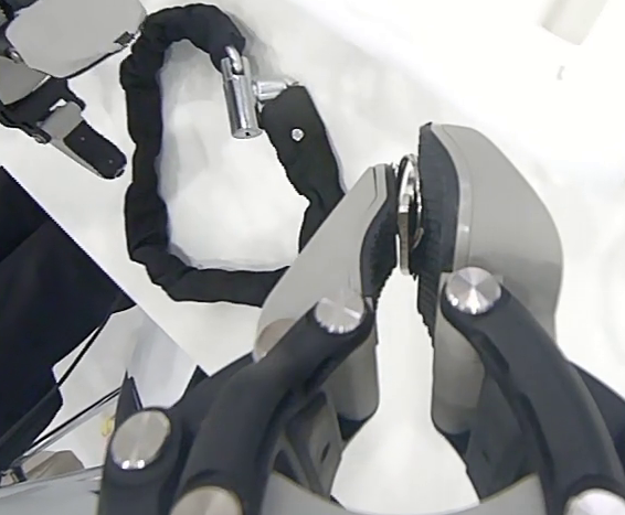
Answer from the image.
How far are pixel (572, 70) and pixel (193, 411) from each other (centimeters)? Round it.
19
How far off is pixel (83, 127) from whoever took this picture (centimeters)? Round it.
35
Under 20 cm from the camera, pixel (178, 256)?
No.
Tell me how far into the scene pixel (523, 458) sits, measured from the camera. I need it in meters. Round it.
0.07
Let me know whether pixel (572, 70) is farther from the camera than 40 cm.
No.
